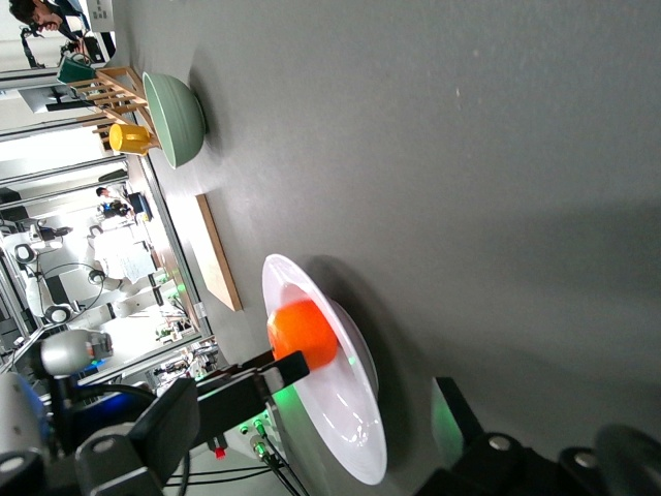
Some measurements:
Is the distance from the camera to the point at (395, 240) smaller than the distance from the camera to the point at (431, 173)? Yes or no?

No

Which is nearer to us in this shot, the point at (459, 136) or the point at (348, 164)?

The point at (459, 136)

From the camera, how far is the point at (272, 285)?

42.2 centimetres

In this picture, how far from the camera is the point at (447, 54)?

17.1 centimetres

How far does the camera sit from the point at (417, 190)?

21.8 centimetres

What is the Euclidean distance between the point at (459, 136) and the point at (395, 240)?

8.7 centimetres

